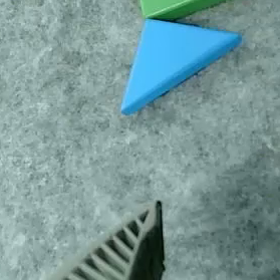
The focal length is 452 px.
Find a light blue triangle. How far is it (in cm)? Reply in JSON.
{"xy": [169, 59], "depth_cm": 14.8}
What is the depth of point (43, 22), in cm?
17.2
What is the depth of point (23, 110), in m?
0.168
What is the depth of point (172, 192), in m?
0.149
